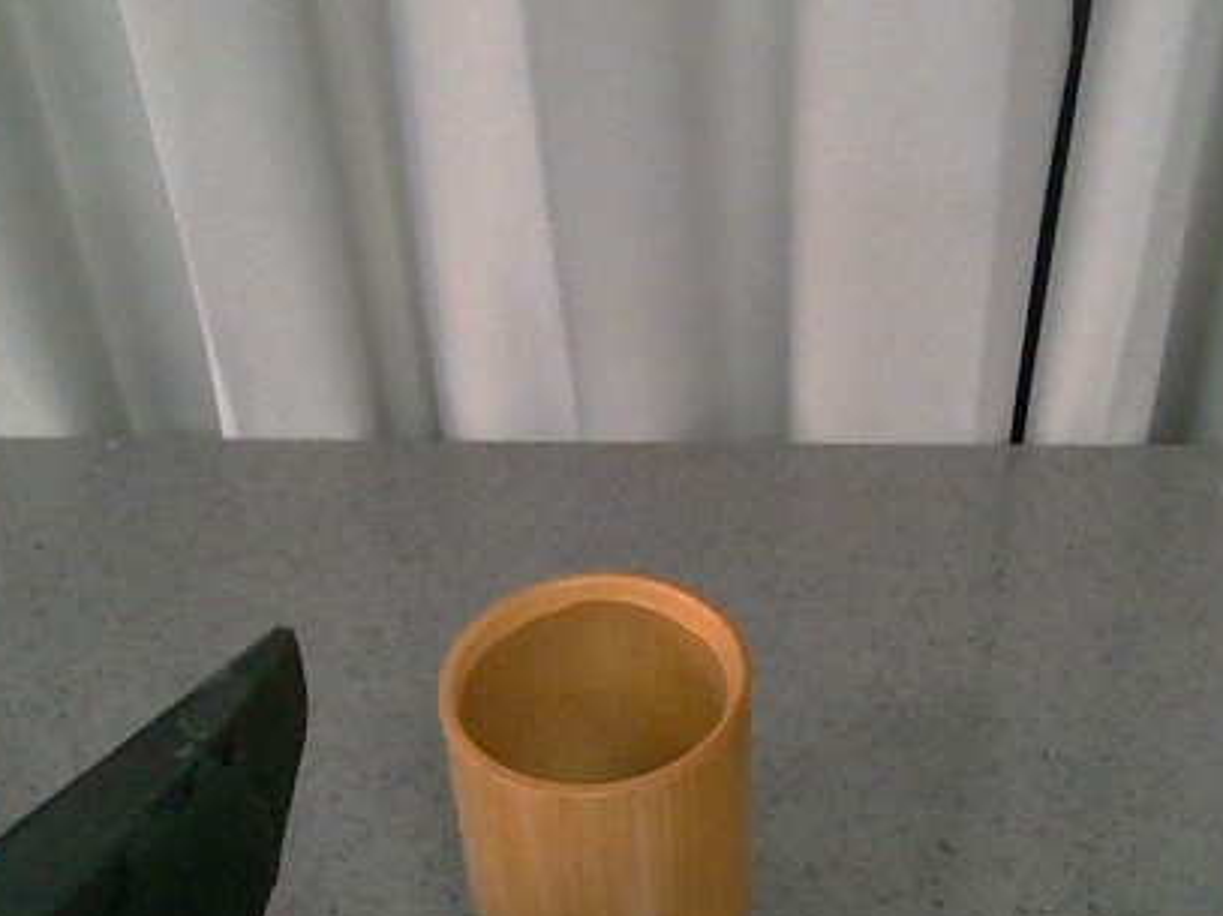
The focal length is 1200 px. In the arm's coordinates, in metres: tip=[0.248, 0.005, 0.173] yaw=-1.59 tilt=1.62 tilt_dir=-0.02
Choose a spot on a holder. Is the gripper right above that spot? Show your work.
Holder: at (596, 830)
Where the gripper would land: below the picture
Offset right in the picture ≈ -0.033 m
Offset up in the picture ≈ 0.124 m
Picture right, in the arm's axes = (cos(yaw), sin(yaw)) = (cos(-1.59), sin(-1.59)) = (-0.019, -1.000)
Picture up, in the arm's axes = (-sin(yaw), cos(yaw)) = (1.000, -0.019)
Move = offset right · picture right + offset up · picture up = -0.033 · (-0.019, -1.000) + 0.124 · (1.000, -0.019) = (0.125, 0.031) m
Goal = tip + move = (0.248, 0.005) + (0.125, 0.031) = (0.373, 0.036) m
Distance to move = √(0.125² + 0.031²) = 0.129 m
Lined up (within 0.02 m)? 0.129 ≥ 0.02, so no
